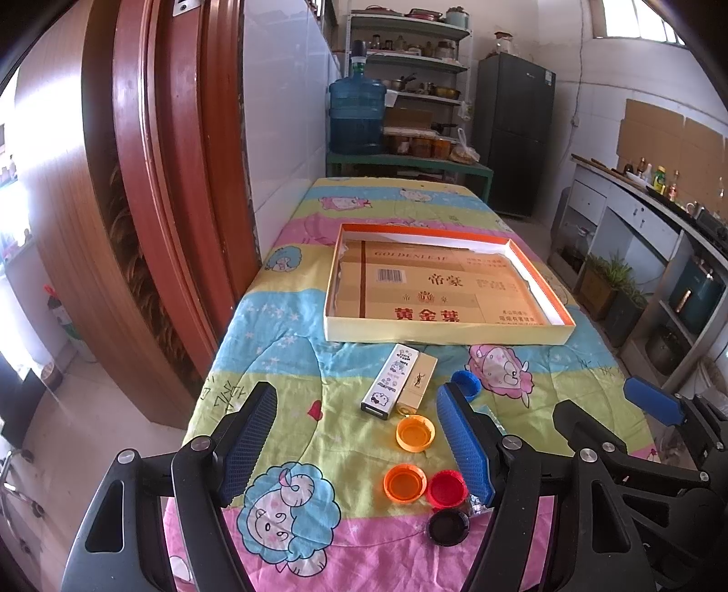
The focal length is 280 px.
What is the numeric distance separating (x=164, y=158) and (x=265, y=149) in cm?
18.5

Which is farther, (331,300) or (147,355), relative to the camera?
(147,355)

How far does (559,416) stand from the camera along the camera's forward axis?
11.8cm

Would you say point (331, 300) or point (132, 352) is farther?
point (132, 352)

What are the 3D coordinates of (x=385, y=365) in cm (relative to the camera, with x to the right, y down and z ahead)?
(2.4, 4.9, 25.5)

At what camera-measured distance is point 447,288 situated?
356 mm

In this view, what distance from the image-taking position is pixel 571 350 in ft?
0.928

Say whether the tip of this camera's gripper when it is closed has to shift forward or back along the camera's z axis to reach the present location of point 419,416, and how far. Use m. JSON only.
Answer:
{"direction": "forward", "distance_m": 0.084}

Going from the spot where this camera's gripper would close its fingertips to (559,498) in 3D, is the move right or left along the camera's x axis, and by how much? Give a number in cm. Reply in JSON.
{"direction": "right", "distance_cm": 6.3}

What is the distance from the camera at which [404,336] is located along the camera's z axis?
0.913 feet

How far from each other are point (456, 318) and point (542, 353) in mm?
116

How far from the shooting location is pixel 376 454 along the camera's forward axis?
197 mm

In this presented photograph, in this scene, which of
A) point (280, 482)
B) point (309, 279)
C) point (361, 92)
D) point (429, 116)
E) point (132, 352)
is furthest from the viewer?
point (429, 116)

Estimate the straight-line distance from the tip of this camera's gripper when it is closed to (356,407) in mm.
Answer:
110

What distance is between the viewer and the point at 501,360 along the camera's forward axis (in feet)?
0.880

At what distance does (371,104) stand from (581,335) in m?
1.241

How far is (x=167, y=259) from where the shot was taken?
0.968ft

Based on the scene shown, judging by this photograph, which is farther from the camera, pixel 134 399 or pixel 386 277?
pixel 134 399

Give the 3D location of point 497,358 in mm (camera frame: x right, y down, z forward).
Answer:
(147, 49, 271)

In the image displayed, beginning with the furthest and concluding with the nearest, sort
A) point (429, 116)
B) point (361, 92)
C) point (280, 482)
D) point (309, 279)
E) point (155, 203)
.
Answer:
point (429, 116) > point (361, 92) > point (309, 279) > point (155, 203) > point (280, 482)

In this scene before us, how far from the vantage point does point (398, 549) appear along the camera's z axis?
0.139 meters

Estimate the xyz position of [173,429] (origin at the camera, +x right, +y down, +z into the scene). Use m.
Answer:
(-0.575, 0.364, 0.680)

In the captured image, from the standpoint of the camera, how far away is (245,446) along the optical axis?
79 millimetres

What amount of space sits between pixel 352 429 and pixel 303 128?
713 millimetres

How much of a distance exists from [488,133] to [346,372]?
92.33 inches

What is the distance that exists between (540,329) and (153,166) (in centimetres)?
46.7

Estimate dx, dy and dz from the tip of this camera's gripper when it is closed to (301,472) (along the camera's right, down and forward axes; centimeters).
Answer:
(-4.3, 8.5, 5.3)
